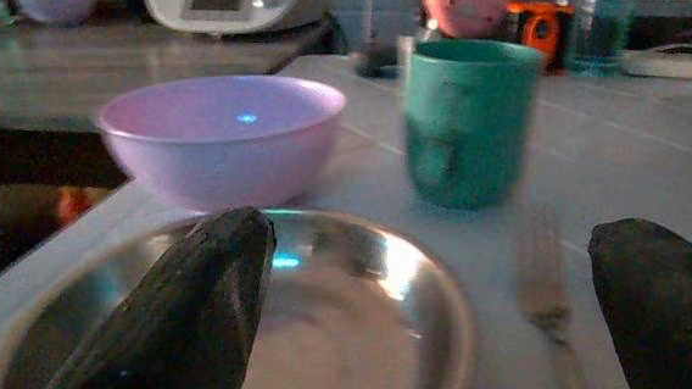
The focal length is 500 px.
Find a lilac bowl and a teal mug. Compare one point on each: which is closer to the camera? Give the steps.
Lilac bowl: at (51, 5), depth ≈ 92.5 cm
Teal mug: at (470, 88), depth ≈ 25.7 cm
Depths: 25.7 < 92.5
Answer: teal mug
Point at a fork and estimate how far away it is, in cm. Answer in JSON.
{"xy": [539, 261], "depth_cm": 25.6}
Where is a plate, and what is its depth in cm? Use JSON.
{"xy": [357, 387], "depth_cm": 18.6}
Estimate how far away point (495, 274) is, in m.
0.25
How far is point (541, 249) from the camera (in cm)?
26.8
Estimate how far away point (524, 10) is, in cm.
62.8
